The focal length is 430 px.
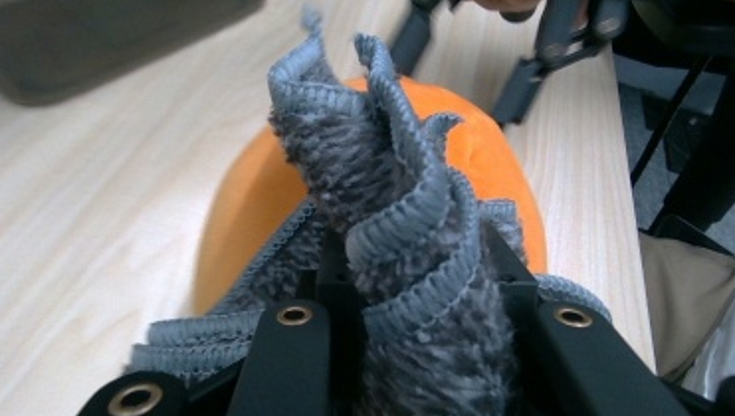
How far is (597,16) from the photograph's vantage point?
18.0 centimetres

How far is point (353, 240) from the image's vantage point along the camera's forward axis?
2.96 inches

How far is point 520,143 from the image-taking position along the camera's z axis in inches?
10.94

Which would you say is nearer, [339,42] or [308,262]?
[308,262]

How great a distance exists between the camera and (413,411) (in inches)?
2.62

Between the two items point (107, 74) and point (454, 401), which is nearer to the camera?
point (454, 401)

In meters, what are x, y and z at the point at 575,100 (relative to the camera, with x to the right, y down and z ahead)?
(0.150, -0.078, 0.310)

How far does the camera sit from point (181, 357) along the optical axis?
81 millimetres

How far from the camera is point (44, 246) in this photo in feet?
0.678

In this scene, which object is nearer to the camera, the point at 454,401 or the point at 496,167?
the point at 454,401

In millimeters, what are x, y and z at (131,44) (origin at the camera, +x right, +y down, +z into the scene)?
(-163, -113, 299)

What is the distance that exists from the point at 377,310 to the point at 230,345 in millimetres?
33

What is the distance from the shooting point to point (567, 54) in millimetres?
177

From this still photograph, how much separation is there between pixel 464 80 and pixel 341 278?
0.265 meters

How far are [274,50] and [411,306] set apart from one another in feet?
0.933

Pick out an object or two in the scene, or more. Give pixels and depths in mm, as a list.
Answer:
- plush (246, 208): 145 mm

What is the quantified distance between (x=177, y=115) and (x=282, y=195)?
161 mm

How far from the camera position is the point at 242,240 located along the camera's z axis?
14.2 centimetres
